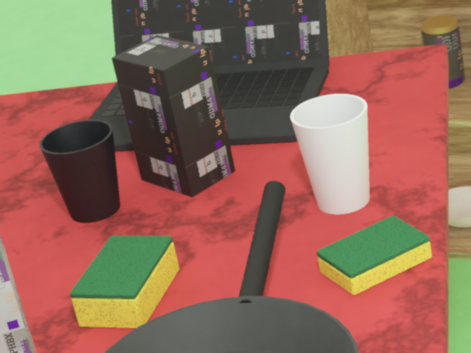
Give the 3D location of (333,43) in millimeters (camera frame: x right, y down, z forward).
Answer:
(200, -273, 2698)

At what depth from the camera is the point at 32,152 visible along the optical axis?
1.686 metres

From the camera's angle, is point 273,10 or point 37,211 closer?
point 37,211

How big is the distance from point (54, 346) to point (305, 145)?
330mm

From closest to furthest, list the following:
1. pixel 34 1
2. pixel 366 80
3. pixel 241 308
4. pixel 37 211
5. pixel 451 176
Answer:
1. pixel 241 308
2. pixel 37 211
3. pixel 366 80
4. pixel 451 176
5. pixel 34 1

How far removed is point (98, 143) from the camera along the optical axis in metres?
1.440

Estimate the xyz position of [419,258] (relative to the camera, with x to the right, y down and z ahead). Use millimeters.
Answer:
(179, 80, 1279)

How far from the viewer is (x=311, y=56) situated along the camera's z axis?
173.5 centimetres

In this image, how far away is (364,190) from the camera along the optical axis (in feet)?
4.578

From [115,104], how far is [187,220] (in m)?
0.342

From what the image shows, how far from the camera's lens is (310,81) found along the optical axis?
66.59 inches

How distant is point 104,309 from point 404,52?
0.663 meters

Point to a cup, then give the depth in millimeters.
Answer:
(335,150), 1353 millimeters

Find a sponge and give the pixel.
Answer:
(125, 282)

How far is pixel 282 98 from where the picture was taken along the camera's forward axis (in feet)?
5.446

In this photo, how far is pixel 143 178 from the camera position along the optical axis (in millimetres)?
1552

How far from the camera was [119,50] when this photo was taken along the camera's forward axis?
181.5 cm

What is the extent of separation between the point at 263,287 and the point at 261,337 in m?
0.052
